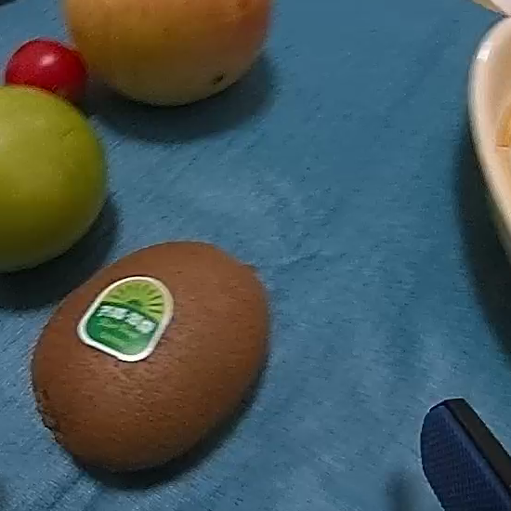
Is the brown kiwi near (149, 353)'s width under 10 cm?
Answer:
Yes
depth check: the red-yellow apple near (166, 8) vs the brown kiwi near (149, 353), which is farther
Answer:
Farther: the red-yellow apple
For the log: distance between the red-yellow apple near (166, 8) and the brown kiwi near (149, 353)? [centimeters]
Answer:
Roughly 10.3 cm in a straight line.
